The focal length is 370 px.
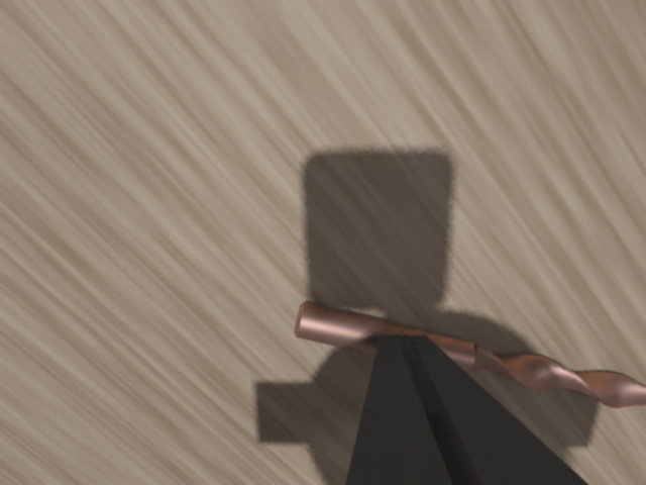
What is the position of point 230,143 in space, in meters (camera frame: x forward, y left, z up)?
(0.091, 0.023, 0.024)

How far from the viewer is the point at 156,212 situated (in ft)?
0.32

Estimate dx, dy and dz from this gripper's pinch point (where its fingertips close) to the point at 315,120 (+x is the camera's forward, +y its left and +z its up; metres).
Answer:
(-0.005, 0.021, 0.056)

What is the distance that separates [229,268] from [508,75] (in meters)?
0.08

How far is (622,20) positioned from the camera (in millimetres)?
82

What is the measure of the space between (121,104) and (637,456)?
0.591 ft

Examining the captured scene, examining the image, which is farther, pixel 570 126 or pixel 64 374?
pixel 64 374

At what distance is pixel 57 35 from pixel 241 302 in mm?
77

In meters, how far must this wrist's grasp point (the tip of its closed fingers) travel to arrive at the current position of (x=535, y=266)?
0.04

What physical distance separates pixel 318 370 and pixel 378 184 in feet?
0.19

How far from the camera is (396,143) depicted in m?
0.09

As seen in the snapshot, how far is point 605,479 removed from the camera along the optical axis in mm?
120

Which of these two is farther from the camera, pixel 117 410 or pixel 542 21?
pixel 117 410

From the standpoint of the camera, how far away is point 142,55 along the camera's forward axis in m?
0.09

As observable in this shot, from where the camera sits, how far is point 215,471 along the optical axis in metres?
0.12

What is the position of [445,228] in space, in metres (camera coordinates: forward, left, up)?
(0.097, -0.032, 0.004)

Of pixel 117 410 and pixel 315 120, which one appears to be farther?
pixel 117 410

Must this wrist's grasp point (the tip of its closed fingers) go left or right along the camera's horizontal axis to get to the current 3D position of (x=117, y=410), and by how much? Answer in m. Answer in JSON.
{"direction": "left", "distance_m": 0.083}

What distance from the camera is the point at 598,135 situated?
0.292 feet

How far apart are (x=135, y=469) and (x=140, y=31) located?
130 millimetres

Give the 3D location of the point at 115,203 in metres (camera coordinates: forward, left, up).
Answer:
(0.096, 0.054, 0.010)

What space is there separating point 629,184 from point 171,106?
4.48 inches

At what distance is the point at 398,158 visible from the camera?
91 mm

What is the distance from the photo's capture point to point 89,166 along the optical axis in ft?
0.31
